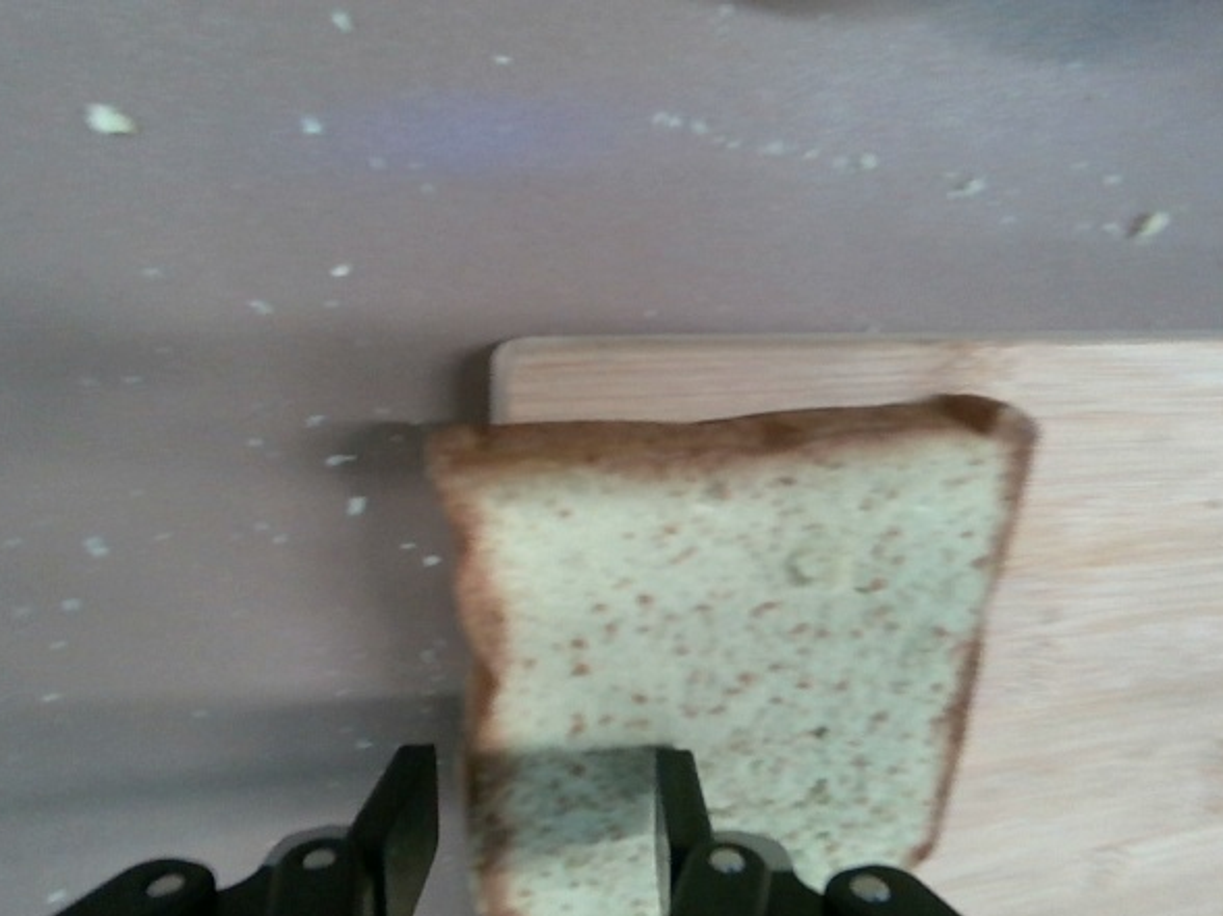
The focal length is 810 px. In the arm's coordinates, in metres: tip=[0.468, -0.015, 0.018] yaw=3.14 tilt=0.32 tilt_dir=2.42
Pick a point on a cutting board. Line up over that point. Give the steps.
Cutting board: pixel (1099, 840)
Where the gripper would land: (550, 794)
Gap right in the image ≈ 0.163 m
Gap up in the image ≈ -0.061 m
Image right, in the arm's axes = (cos(yaw), sin(yaw)) = (cos(3.14), sin(3.14)) = (-1.000, 0.002)
Image up, in the arm's axes = (-sin(yaw), cos(yaw)) = (-0.002, -1.000)
Move = gap right × image right + gap up × image up = 0.163 × (-1.000, 0.002) + (-0.061) × (-0.002, -1.000) = (-0.163, 0.061) m
Goal = tip + move = (0.468, -0.015) + (-0.163, 0.061) = (0.305, 0.046) m
Distance to move = √((-0.163)² + 0.061²) = 0.174 m
Lined up already (within 0.02 m)? 0.174 ≥ 0.02, so no
